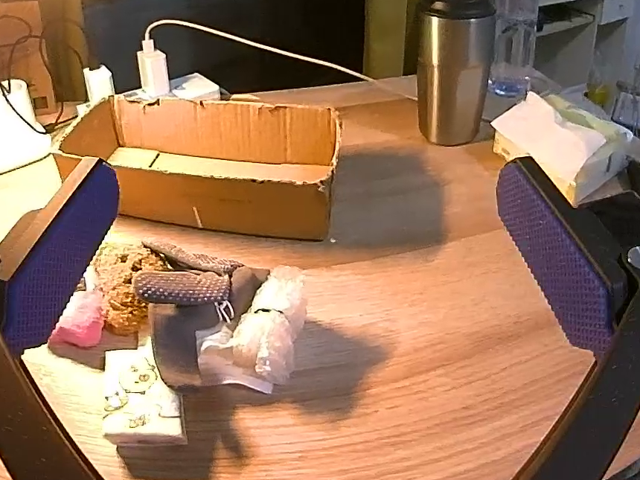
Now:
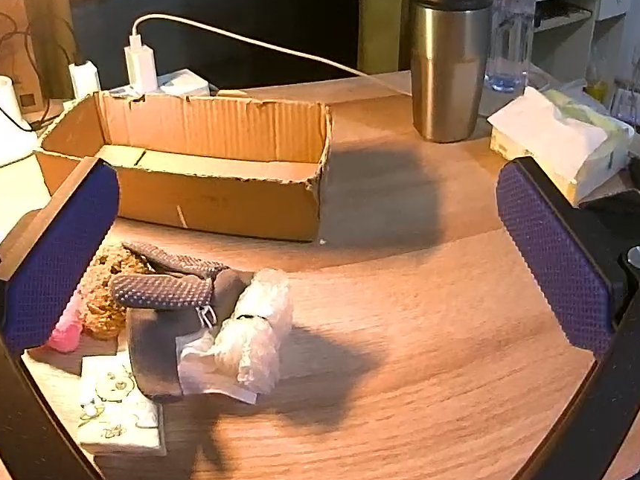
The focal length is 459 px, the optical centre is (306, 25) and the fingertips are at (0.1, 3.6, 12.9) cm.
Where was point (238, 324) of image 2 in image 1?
[255, 318]
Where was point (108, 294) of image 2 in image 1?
[130, 290]
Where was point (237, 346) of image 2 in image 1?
[254, 338]
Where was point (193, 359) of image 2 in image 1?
[212, 352]
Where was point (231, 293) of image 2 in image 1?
[248, 289]
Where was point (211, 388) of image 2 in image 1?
[230, 379]
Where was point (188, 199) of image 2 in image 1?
[203, 199]
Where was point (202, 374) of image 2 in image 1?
[222, 366]
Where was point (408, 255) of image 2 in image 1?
[415, 253]
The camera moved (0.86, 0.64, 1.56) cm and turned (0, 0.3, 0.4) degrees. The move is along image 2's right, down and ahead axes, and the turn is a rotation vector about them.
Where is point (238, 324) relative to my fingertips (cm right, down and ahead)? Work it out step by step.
Match in image 1: (255, 318)
Lens distortion: too large to triangulate
Depth by eye ≈ 22.2 cm
Right of the camera ≈ -3.9 cm
Down from the camera ≈ 17.3 cm
From the fingertips = (right, down, depth) - fingertips = (-3.9, 17.3, 22.2) - (0.1, 3.6, 12.9) = (-4.0, 13.7, 9.3) cm
Between the fingers? no
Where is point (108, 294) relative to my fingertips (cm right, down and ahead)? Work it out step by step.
Match in image 1: (130, 290)
Lens distortion: too large to triangulate
Depth by eye ≈ 24.1 cm
Right of the camera ≈ -12.9 cm
Down from the camera ≈ 17.5 cm
From the fingertips = (right, down, depth) - fingertips = (-12.9, 17.5, 24.1) - (0.1, 3.6, 12.9) = (-13.0, 13.9, 11.2) cm
Between the fingers? no
